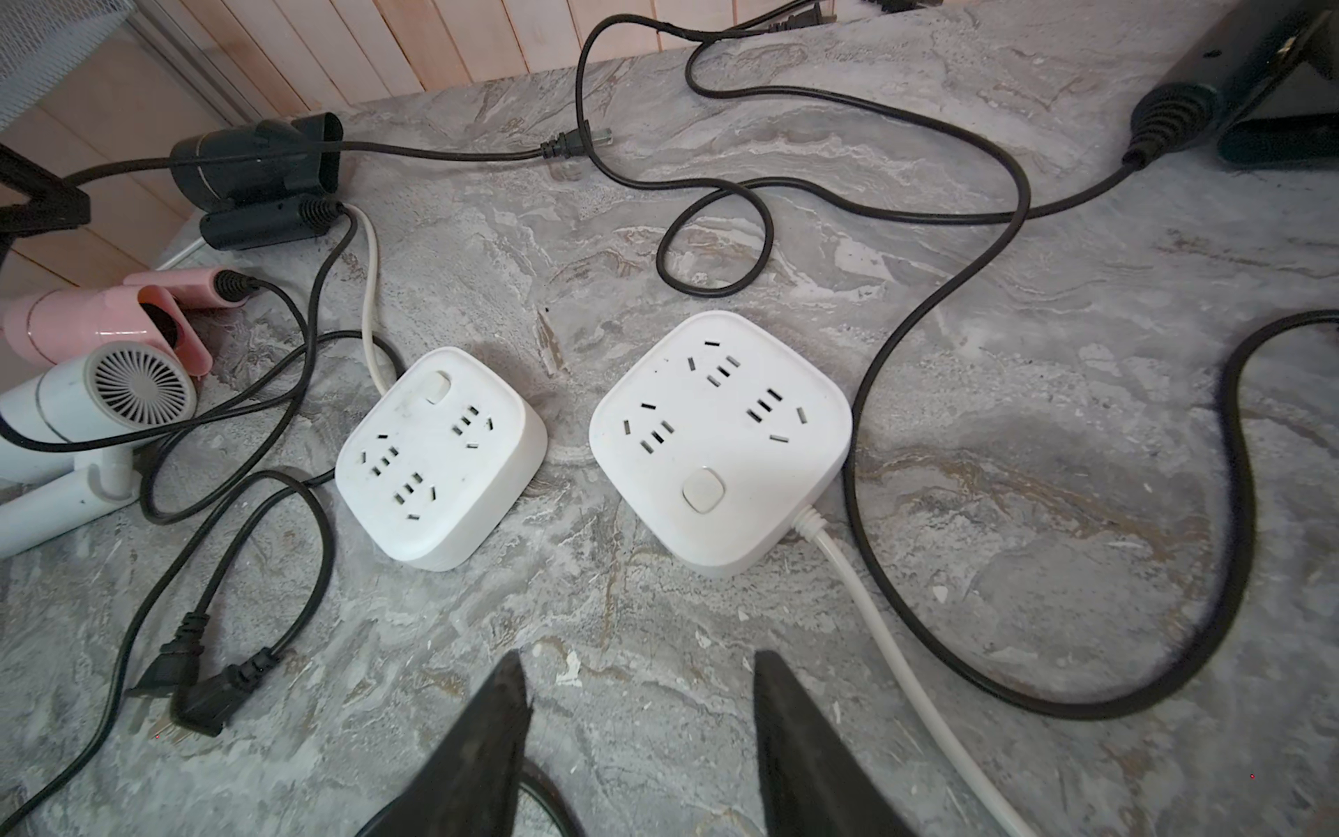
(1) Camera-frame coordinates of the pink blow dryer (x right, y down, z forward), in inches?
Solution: (-14.8, -2.5, 13.6)
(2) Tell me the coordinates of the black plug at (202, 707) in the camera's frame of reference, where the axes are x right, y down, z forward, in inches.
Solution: (-8.5, 5.4, 9.1)
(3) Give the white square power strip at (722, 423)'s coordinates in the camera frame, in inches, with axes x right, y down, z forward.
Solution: (1.4, 0.2, 8.2)
